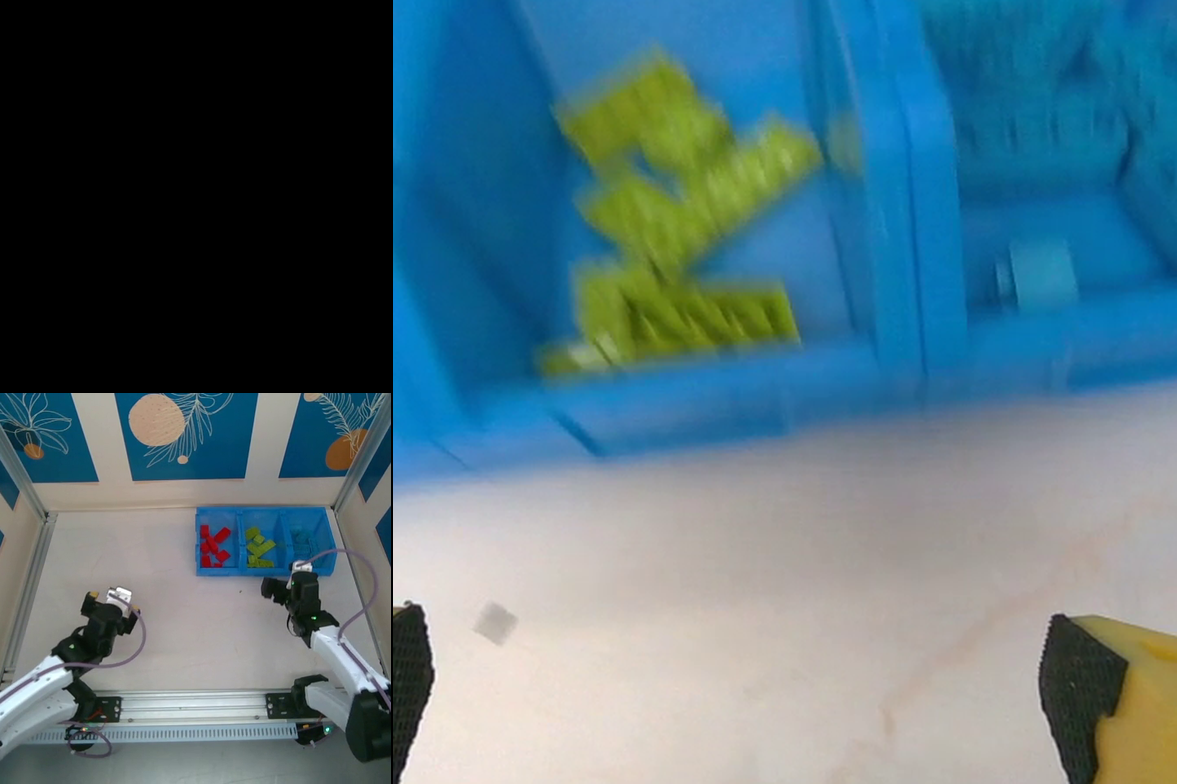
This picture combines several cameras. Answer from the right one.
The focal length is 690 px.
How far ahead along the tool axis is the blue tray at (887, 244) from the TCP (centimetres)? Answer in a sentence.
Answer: The approach-axis offset between the TCP and the blue tray at (887, 244) is 11.0 centimetres.
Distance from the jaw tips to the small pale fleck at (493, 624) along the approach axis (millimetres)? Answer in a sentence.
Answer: The small pale fleck at (493, 624) lies ahead of the gripper tips, along the gripper axis, by 110 millimetres.
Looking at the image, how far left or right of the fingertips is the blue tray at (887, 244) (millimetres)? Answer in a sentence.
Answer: The left/right displacement of the blue tray at (887, 244) relative to the tool tip is 40 millimetres right.
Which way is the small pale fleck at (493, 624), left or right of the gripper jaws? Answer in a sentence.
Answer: Aligning the TCP with the small pale fleck at (493, 624) requires a shift to the left.
